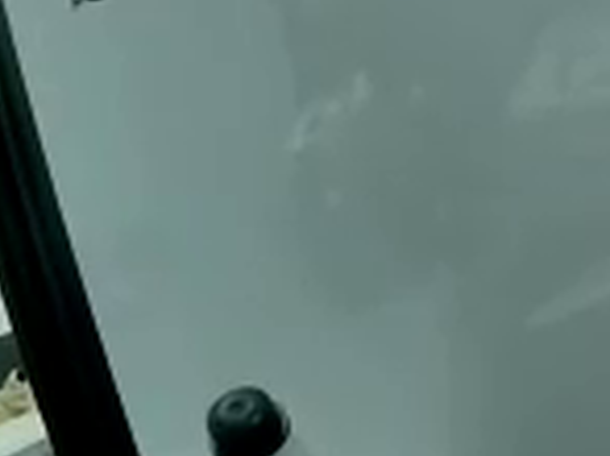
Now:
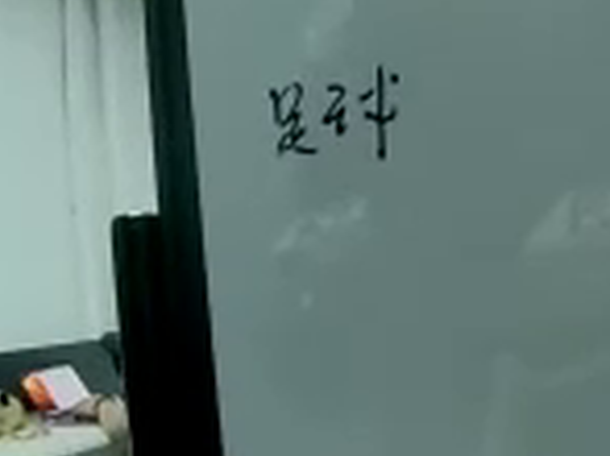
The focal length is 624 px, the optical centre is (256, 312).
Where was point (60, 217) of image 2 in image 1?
hidden
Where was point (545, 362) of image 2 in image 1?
[351, 142]
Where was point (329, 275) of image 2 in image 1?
[141, 116]
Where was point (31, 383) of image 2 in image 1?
hidden
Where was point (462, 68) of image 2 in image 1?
out of view
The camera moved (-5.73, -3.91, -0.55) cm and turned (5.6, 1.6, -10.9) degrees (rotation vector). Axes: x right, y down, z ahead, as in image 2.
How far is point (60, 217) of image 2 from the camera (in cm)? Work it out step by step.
Match in image 1: hidden, so can't triangulate
Estimated depth ~ 254.8 cm
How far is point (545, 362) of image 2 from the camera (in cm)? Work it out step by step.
Match in image 1: (351, 142)
Lens distortion: too large to triangulate
Estimated depth ~ 17.4 cm
